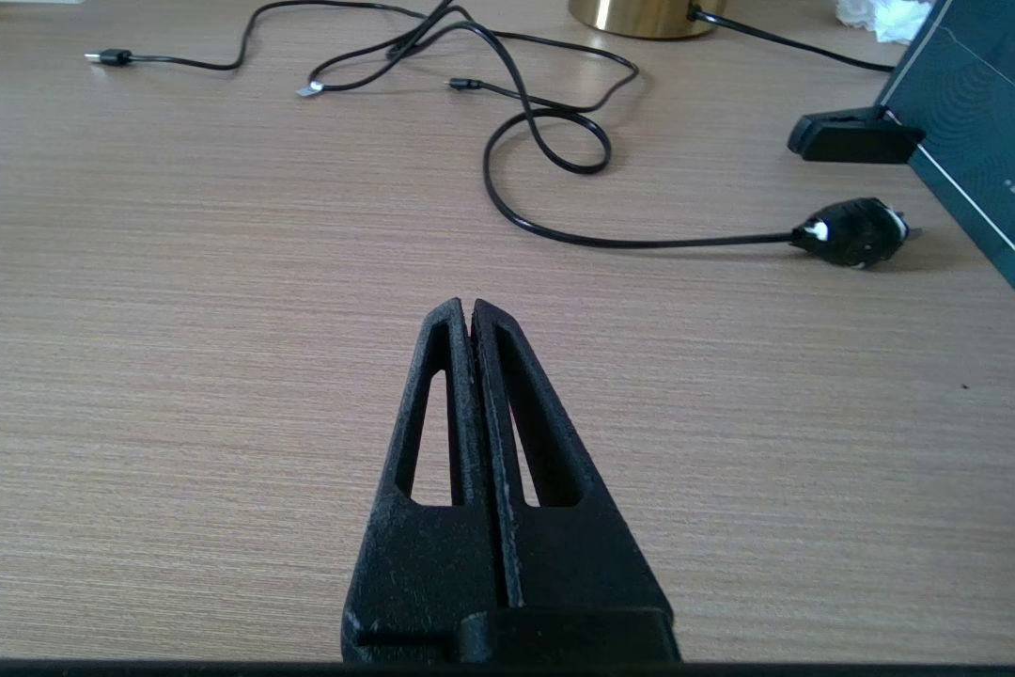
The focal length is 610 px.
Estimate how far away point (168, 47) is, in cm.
46.0
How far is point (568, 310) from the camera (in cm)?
27.4
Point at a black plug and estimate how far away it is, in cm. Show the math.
Pixel: (854, 233)
Opposite edges: (841, 202), (857, 266)
Size in pixels = sqrt((857 - 841)**2 + (266 - 202)**2) = 66 px
Actual size ~ 3.2 cm
Distance = focal length * actual size / size in pixels = 610 * 3.2 / 66 = 29.6 cm
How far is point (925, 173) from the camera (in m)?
0.34
